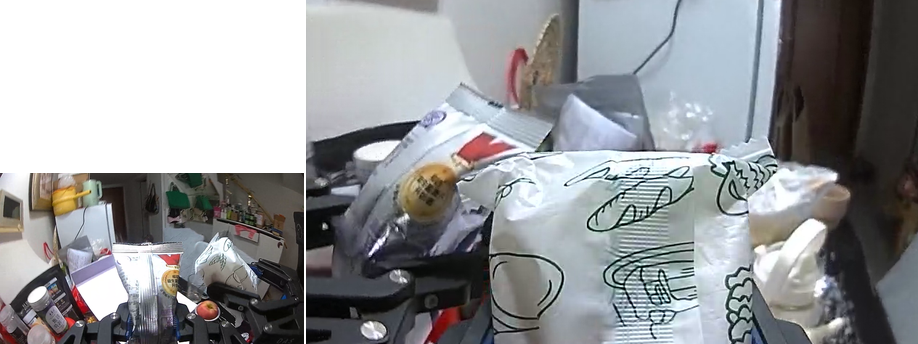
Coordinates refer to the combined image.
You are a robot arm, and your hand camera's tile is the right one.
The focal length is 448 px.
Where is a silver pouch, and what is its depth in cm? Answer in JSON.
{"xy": [430, 189], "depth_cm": 13.2}
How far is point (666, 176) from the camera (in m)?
0.096
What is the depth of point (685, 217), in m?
0.094
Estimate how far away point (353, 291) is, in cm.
10.3
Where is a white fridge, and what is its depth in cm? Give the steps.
Location: (676, 58)
Endpoints: (577, 61), (775, 72)
Span in pixels = √((775 − 577)² + (72 − 61)²) = 198 px
Physical span ≈ 49.2 cm
Distance = focal length × physical span ÷ span in pixels = 448 × 49.2 ÷ 198 = 111.3 cm
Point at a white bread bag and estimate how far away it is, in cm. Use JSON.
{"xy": [626, 304], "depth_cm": 8.6}
